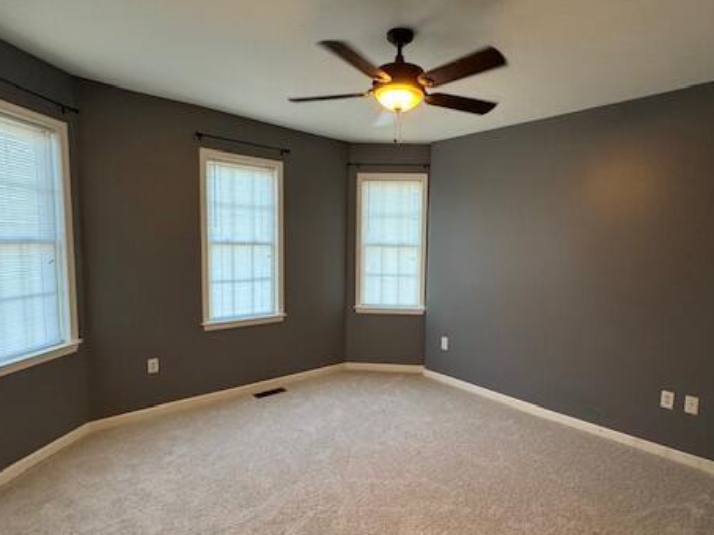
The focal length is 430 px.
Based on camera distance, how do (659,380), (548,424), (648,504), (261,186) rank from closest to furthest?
1. (648,504)
2. (659,380)
3. (548,424)
4. (261,186)

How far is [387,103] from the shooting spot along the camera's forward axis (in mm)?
2166

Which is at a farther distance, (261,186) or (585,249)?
(261,186)

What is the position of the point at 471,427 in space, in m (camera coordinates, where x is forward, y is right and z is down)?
(3.37, 0.94, 1.30)

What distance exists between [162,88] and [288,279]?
77.1 inches

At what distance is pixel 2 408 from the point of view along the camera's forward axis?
259 centimetres

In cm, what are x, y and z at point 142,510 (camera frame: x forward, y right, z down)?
(233, -115, 131)

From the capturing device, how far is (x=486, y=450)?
2981 millimetres

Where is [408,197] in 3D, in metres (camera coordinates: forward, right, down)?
(4.67, 0.58, -0.76)

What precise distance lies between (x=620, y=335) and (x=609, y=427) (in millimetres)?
728

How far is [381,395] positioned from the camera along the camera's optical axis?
4050mm

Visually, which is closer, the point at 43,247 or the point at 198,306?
the point at 43,247

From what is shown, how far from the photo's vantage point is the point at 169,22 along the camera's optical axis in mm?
2281

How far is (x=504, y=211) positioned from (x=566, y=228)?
0.62m

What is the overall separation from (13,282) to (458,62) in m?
2.86

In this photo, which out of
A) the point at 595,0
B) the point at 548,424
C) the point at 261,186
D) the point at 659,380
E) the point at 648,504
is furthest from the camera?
the point at 261,186

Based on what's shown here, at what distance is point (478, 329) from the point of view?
4.13 metres

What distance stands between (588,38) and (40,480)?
13.1 ft

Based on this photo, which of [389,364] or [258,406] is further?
[389,364]

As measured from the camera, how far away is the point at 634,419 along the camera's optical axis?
9.98 feet

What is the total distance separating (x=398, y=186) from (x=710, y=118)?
2720 millimetres

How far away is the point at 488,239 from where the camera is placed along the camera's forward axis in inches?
159

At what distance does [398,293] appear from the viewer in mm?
4755
